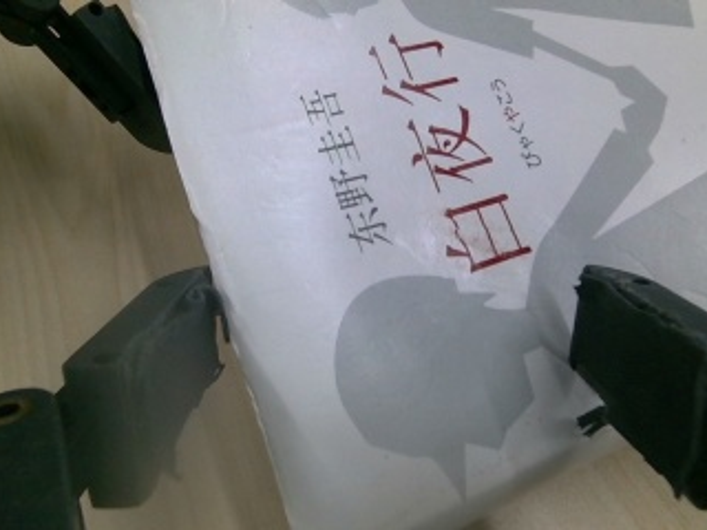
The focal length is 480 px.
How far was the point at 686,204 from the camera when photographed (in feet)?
0.360

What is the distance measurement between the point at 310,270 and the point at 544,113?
0.063 meters

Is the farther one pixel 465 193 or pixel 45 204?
pixel 45 204

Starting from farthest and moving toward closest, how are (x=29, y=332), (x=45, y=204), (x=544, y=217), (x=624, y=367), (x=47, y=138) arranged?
(x=47, y=138)
(x=45, y=204)
(x=29, y=332)
(x=544, y=217)
(x=624, y=367)

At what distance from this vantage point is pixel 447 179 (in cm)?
9.6

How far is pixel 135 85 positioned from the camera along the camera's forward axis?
0.116 metres

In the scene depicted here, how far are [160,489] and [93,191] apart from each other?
0.116m

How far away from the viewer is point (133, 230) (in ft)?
0.570

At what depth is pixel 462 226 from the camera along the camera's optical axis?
0.094 meters

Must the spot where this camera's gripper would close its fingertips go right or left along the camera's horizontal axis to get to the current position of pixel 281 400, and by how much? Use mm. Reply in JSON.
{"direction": "left", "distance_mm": 21}

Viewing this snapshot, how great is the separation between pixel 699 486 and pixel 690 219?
66mm

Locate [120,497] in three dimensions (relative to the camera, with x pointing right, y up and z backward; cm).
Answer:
(-3.1, -3.1, -6.3)

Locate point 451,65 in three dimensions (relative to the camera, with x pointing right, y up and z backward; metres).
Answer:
(0.021, 0.043, -0.102)

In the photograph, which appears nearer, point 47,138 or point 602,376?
point 602,376

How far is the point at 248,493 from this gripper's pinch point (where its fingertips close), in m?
0.065

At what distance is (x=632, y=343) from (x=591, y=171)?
44mm

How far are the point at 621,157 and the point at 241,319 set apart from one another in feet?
0.297

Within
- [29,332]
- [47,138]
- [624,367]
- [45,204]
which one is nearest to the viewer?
[624,367]

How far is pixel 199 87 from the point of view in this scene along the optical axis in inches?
3.62

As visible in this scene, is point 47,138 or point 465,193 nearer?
point 465,193

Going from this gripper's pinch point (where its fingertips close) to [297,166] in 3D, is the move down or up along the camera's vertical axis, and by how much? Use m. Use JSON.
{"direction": "up", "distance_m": 0.025}

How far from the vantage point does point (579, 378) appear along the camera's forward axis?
94 millimetres

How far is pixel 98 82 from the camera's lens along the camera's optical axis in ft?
0.391

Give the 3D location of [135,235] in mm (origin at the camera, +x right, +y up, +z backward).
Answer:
(-78, 11, -172)

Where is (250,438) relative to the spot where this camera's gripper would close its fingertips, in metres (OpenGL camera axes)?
(-0.037, -0.042, -0.021)

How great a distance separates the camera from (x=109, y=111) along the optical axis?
0.130m

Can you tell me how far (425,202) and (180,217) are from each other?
0.115m
